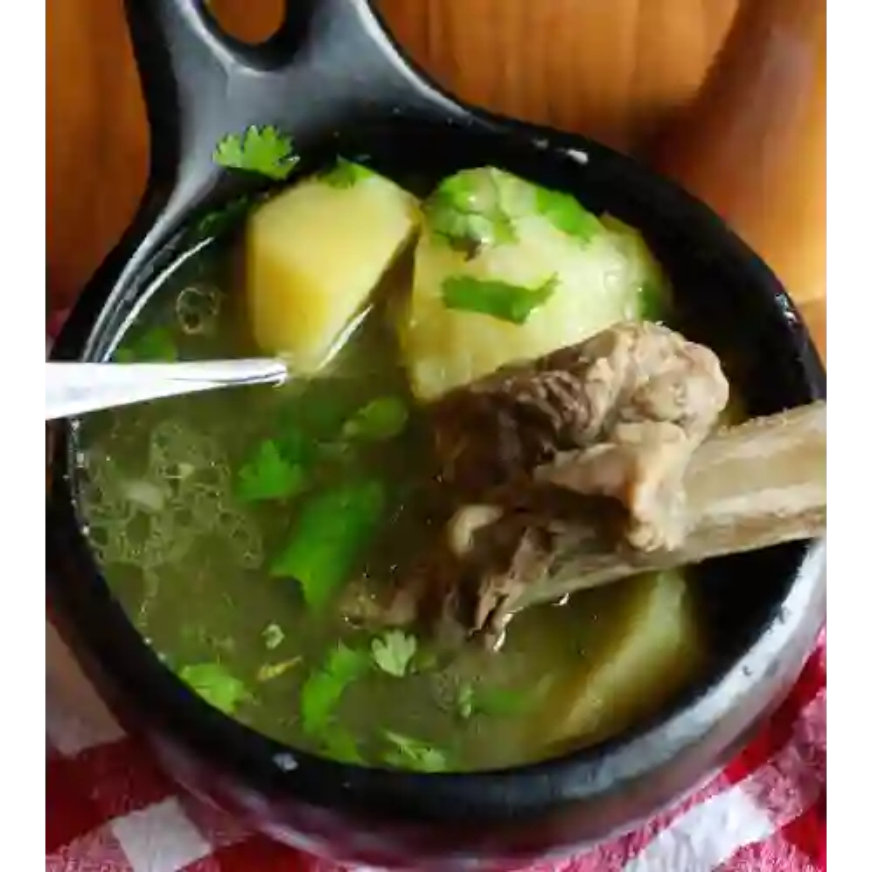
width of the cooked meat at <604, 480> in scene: 0.04 m.
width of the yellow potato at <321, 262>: 0.03 m.
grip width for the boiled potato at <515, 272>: 0.05 m.
